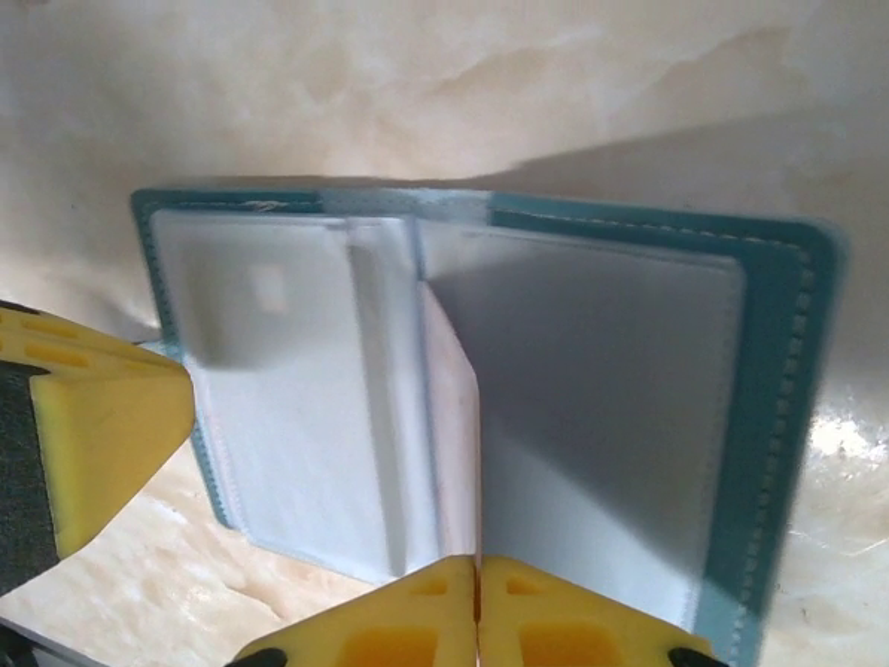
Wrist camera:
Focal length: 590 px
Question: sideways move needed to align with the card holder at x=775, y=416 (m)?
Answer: right: 0.054m

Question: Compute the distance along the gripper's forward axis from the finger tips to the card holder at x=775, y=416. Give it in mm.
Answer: 23mm

